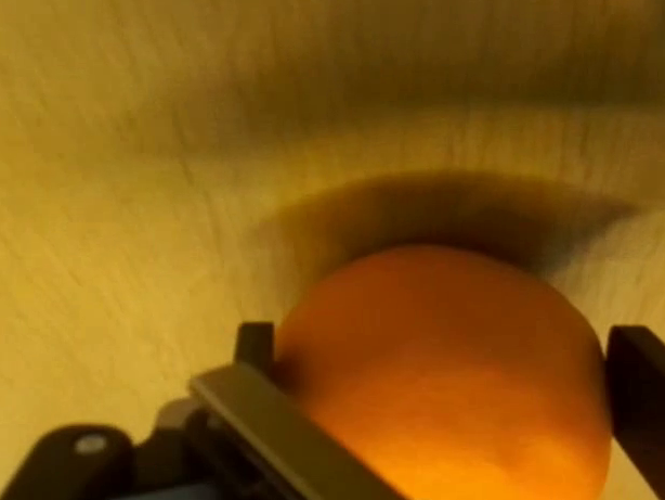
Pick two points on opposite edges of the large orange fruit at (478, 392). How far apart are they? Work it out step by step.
Actual span ≈ 6.3 cm
Edge pixels: (334, 273), (599, 491)
Apparent span = √((599 − 334)² + (491 − 273)²) = 343 px
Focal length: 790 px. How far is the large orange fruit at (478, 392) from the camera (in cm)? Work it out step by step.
Distance = focal length × actual span ÷ apparent span = 790 × 6.3 ÷ 343 = 14.5 cm
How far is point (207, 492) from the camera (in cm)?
11.3
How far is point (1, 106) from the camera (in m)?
0.148
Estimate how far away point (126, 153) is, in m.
0.158
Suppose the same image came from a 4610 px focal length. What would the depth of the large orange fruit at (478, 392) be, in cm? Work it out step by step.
Distance = focal length × actual span ÷ apparent span = 4610 × 6.3 ÷ 343 = 84.7 cm
